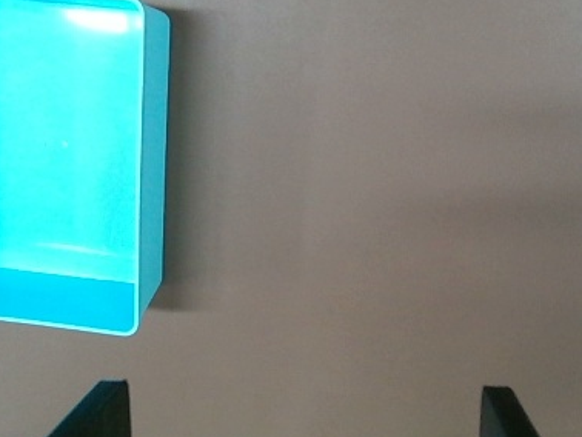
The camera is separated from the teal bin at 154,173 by 24.2 in.
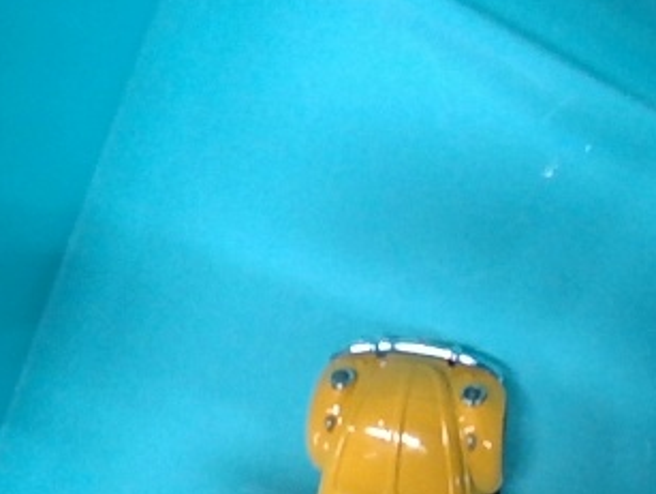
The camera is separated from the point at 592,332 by 7.8 in.
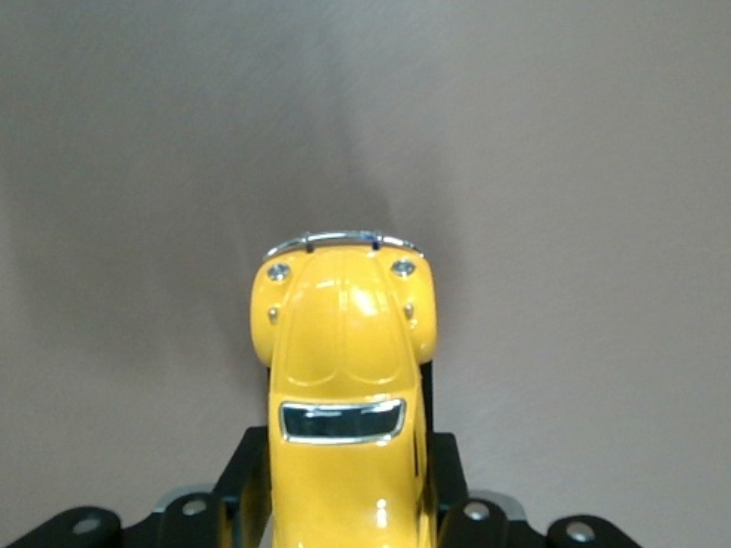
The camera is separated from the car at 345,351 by 5.4 in.
